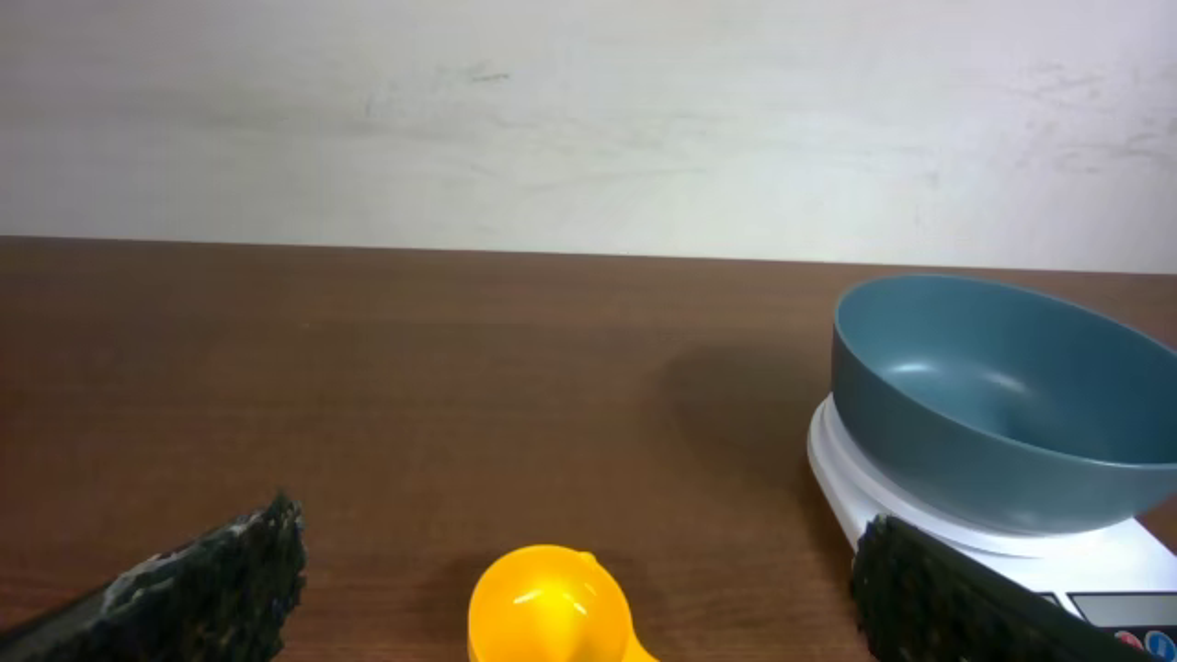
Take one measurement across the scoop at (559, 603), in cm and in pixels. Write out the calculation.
Actual size ≈ 6.3 cm
Edges: (471, 603), (628, 603)
Apparent size = 628 − 471 = 157 px
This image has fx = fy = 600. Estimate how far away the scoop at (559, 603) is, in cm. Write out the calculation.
Depth = focal length × actual size ÷ apparent size = 600 × 6.3 ÷ 157 = 24.1 cm
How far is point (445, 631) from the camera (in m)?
0.26
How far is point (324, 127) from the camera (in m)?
0.55
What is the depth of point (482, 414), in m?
0.39
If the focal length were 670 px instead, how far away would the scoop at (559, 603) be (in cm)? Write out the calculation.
Depth = focal length × actual size ÷ apparent size = 670 × 6.3 ÷ 157 = 26.9 cm
